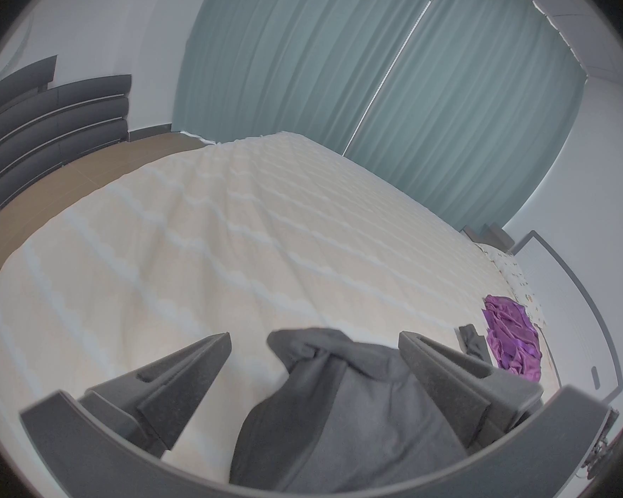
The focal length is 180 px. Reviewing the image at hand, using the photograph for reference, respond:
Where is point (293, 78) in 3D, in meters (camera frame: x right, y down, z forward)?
(-0.131, -1.207, 0.989)

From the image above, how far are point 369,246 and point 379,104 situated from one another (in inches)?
47.92

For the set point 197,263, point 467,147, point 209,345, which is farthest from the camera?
point 467,147

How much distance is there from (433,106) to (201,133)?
193.3cm

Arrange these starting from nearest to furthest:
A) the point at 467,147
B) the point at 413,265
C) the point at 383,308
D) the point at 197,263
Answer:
the point at 197,263, the point at 383,308, the point at 413,265, the point at 467,147

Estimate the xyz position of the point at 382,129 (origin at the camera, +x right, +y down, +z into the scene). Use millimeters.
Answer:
(502, -844, 1096)

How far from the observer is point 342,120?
1121mm

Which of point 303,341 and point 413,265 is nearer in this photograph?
point 303,341

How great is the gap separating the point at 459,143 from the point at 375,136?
0.657 metres

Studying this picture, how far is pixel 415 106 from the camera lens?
0.938 m

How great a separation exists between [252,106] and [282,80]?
30.8 centimetres

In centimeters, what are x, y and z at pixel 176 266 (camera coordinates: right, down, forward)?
(-14.2, 1.8, 16.5)

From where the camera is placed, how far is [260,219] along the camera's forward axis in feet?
0.909

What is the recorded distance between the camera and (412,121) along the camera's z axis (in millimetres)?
1007

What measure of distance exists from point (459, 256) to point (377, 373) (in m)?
0.739

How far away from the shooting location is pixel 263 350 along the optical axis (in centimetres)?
15.1

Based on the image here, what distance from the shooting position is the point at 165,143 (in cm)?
116.1

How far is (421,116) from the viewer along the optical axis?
970 mm

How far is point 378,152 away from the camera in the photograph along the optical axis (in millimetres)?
1199

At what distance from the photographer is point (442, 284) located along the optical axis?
393mm

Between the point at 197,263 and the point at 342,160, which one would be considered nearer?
the point at 197,263

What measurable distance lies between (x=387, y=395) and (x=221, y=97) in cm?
189.7
